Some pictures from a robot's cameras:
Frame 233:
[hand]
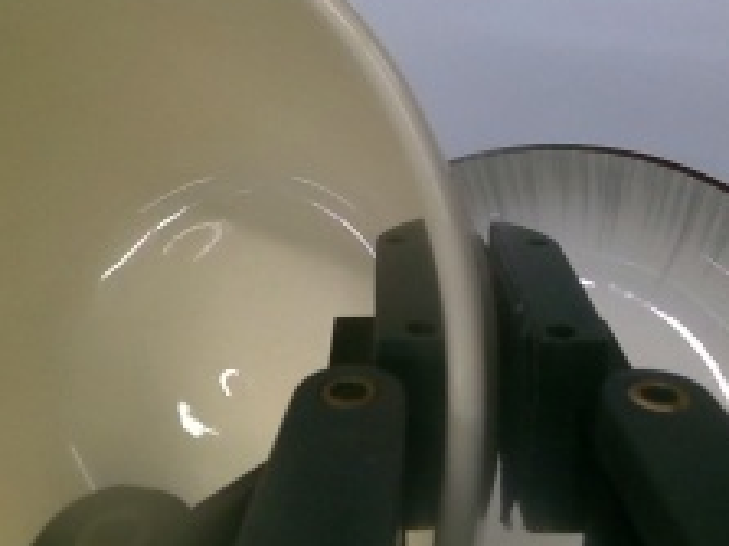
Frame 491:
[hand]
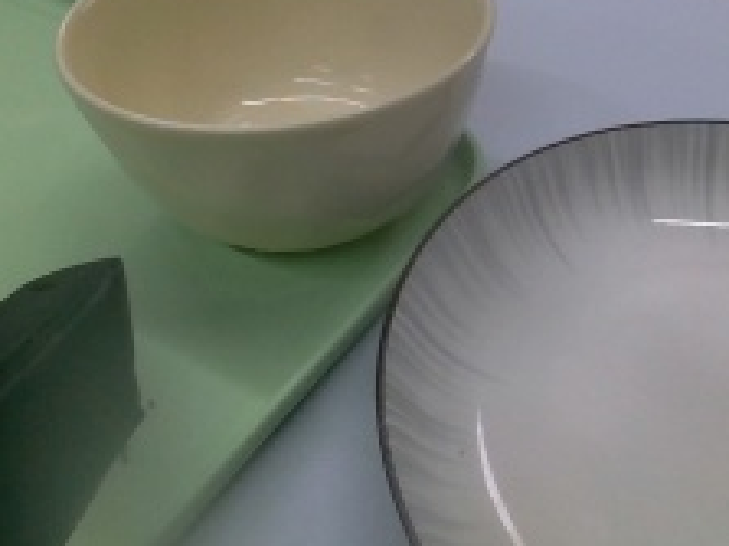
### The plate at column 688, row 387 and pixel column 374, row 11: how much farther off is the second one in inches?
My estimate is 2.5 in.

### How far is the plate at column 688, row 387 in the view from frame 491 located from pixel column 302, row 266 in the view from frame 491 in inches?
Around 4.4 in.

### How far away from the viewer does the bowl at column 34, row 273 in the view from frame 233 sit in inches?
Looks like 6.5 in.

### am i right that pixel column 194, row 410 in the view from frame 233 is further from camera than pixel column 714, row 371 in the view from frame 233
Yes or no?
No

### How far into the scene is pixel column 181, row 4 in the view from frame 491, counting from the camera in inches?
9.2 in from the camera.

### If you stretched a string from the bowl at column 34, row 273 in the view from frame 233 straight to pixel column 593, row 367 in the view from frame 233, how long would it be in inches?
approx 5.3 in

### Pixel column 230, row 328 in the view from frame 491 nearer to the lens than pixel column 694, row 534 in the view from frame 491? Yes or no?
No

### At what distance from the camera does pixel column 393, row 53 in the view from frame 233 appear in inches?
Its depth is about 11.6 in.

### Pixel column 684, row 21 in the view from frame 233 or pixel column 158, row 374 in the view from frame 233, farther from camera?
Pixel column 684, row 21 in the view from frame 233 is deeper.

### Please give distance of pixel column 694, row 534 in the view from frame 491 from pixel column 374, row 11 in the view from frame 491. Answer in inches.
Somewhere around 7.3 in.

